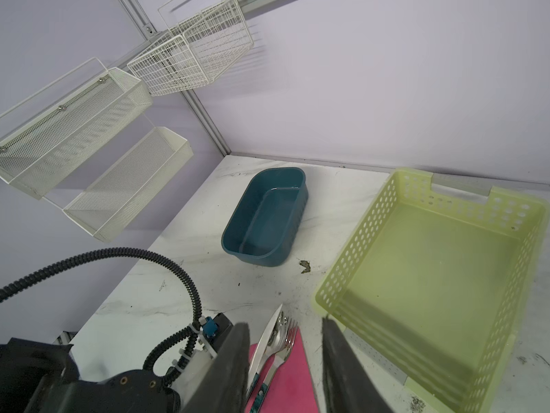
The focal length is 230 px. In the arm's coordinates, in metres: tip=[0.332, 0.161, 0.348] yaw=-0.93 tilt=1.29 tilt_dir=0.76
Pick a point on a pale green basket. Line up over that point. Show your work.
Pale green basket: pixel (366, 243)
Where the gripper would land: below the picture
Error right in the picture ≈ 0.057 m
Error up in the picture ≈ 0.224 m
Picture right, in the arm's axes = (cos(yaw), sin(yaw)) = (cos(-0.93), sin(-0.93)) = (0.598, -0.802)
Picture up, in the arm's axes = (-sin(yaw), cos(yaw)) = (0.802, 0.598)
Move = error right × picture right + error up × picture up = 0.057 × (0.598, -0.802) + 0.224 × (0.802, 0.598) = (0.214, 0.088) m
New position = tip + move = (0.332, 0.161) + (0.214, 0.088) = (0.546, 0.249) m
Distance to move = √(0.214² + 0.088²) = 0.231 m
Lined up before moving (within 0.02 m)? 0.231 ≥ 0.02, so no
